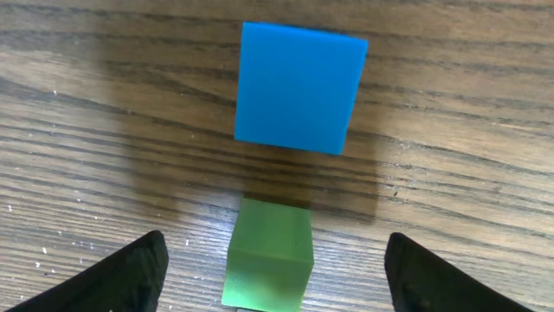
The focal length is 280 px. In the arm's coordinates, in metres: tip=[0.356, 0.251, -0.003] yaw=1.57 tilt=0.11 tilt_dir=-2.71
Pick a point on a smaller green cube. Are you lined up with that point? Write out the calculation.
Smaller green cube: at (269, 265)
Going straight down, the gripper lands at: (276, 246)
Error right in the picture ≈ -0.002 m
Error up in the picture ≈ 0.005 m (measured parallel to the ground, though from here the point appears below the landing spot)
Picture right, in the arm's axes = (cos(yaw), sin(yaw)) = (cos(1.57), sin(1.57)) = (0.001, 1.000)
Picture up, in the arm's axes = (-sin(yaw), cos(yaw)) = (-1.000, 0.001)
Move = error right × picture right + error up × picture up = -0.002 × (0.001, 1.000) + 0.005 × (-1.000, 0.001) = (-0.005, -0.002) m
Target = tip + move = (0.356, 0.251) + (-0.005, -0.002) = (0.351, 0.249) m
Distance to move = √((-0.005)² + (-0.002)²) = 0.005 m
Lined up (within 0.02 m)? 0.005 < 0.02, so yes
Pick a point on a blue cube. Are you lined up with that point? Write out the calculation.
Blue cube: at (301, 87)
Going straight down, the gripper lands at: (276, 246)
Error right in the picture ≈ 0.005 m
Error up in the picture ≈ 0.056 m
Picture right, in the arm's axes = (cos(yaw), sin(yaw)) = (cos(1.57), sin(1.57)) = (0.001, 1.000)
Picture up, in the arm's axes = (-sin(yaw), cos(yaw)) = (-1.000, 0.001)
Move = error right × picture right + error up × picture up = 0.005 × (0.001, 1.000) + 0.056 × (-1.000, 0.001) = (-0.056, 0.005) m
Target = tip + move = (0.356, 0.251) + (-0.056, 0.005) = (0.300, 0.256) m
Distance to move = √((-0.056)² + 0.005²) = 0.056 m
Lined up (within 0.02 m)? 0.056 ≥ 0.02, so no
